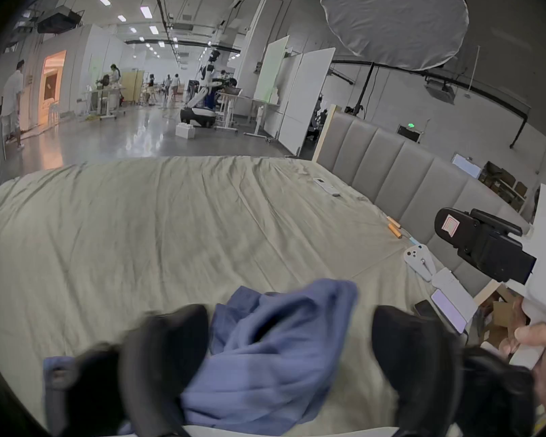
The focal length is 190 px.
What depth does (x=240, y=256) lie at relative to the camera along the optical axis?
405 millimetres

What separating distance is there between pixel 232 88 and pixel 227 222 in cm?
382.6

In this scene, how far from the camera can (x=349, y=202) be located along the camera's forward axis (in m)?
0.767

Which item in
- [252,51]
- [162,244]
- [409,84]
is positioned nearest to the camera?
[162,244]

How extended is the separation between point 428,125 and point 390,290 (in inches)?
285.99

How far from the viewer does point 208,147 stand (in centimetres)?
251.1

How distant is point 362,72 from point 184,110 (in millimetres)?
7141

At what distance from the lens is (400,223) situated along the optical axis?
705mm

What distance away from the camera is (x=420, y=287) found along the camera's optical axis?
432 mm

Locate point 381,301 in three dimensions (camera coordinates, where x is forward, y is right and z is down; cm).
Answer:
(37.3, 24.8, 19.4)

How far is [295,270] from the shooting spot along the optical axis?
1.335 feet

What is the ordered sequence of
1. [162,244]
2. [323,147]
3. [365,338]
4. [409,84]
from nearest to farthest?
1. [365,338]
2. [162,244]
3. [323,147]
4. [409,84]

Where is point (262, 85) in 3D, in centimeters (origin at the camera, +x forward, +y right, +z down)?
(342.1, -28.7, -277.6)

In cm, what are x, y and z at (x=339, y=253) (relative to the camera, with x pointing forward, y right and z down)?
(48.8, 17.7, 9.4)

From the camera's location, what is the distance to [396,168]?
69.8 cm

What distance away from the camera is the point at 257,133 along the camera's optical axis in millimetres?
3782

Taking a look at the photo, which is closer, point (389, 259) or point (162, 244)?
point (162, 244)

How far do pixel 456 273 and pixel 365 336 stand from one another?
547 millimetres

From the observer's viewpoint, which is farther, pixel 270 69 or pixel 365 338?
pixel 270 69

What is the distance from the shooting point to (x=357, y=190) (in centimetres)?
89.0

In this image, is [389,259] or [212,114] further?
[212,114]

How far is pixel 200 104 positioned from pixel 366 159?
3618mm

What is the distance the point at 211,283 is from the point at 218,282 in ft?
0.044
